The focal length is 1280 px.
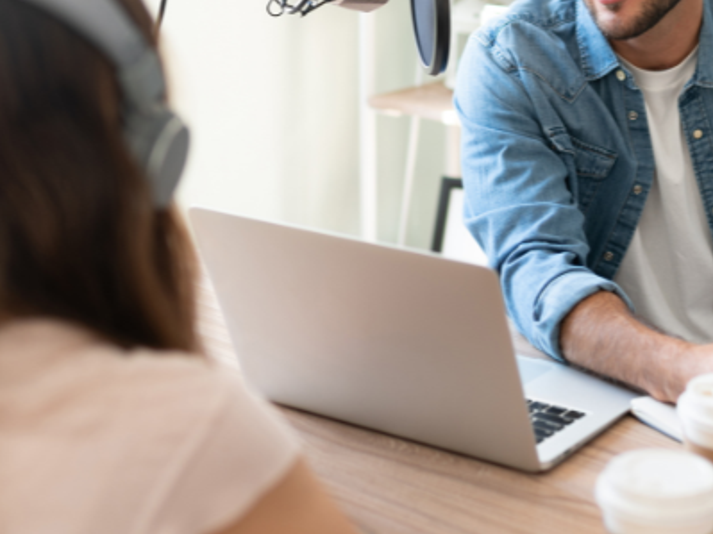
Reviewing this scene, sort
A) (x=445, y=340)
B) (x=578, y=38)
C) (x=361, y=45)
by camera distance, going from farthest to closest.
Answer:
1. (x=361, y=45)
2. (x=578, y=38)
3. (x=445, y=340)

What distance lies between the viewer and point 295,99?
2935mm

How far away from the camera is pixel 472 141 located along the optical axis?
5.28 feet

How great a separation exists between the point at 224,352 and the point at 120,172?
680mm

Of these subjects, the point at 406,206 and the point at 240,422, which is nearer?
the point at 240,422

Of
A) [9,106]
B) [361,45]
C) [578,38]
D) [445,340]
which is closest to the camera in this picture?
[9,106]

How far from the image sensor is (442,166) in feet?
10.6

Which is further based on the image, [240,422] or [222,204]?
[222,204]

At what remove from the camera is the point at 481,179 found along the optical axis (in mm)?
1572

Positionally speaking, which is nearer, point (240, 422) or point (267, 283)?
point (240, 422)

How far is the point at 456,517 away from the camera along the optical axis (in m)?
1.04

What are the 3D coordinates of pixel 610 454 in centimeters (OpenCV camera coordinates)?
(23, 17, 114)

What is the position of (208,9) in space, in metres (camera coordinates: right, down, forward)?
(-0.31, -0.54, 2.67)

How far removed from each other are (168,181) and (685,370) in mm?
603

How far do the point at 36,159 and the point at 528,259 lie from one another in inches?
32.9

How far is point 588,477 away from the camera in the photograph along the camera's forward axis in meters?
1.10

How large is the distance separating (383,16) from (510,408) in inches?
83.8

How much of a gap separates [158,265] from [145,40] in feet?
0.47

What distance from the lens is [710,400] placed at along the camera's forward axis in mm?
929

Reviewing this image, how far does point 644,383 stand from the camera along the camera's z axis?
1.25 m

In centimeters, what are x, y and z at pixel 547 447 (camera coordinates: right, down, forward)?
(17, 16, 114)

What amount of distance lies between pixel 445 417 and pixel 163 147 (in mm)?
456

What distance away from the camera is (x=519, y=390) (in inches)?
41.6
